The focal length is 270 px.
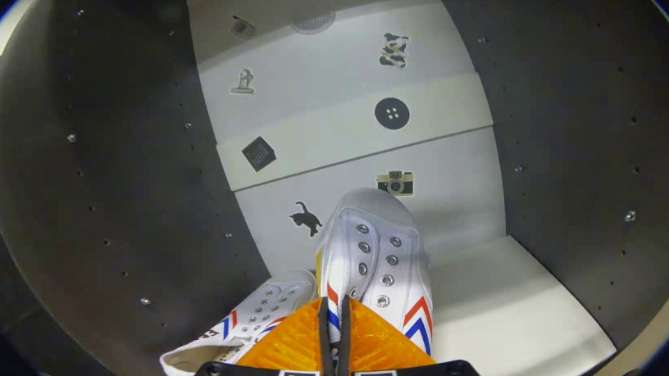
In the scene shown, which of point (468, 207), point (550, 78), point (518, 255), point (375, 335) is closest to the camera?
point (375, 335)

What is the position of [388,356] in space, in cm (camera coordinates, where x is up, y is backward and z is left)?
(-7.3, -8.1, -2.0)

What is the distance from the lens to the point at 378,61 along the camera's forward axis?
0.252m

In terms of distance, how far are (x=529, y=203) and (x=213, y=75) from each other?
0.396m

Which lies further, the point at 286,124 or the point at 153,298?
the point at 286,124

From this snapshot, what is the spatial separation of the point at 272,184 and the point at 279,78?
0.467 feet

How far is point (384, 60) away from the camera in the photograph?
25.0cm

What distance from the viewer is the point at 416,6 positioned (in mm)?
223

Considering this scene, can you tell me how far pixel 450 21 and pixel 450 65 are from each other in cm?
6.5

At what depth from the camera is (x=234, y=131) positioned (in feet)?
0.995

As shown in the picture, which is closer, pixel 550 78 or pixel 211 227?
pixel 550 78

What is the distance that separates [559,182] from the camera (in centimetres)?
15.3

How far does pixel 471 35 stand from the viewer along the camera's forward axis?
20.4 cm

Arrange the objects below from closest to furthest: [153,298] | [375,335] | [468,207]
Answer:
[375,335]
[153,298]
[468,207]

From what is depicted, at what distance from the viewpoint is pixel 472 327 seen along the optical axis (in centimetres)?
16.5

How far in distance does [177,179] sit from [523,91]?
33.5 centimetres

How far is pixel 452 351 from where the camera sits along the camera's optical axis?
5.87 inches

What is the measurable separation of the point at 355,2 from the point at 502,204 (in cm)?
31.7

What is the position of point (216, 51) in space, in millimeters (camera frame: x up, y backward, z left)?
(203, -282, 155)

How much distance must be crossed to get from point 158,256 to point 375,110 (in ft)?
0.871

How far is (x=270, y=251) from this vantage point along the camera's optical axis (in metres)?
0.338

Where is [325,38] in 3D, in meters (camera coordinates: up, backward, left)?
(0.190, -0.255, 0.012)

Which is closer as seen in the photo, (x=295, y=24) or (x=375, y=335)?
(x=375, y=335)
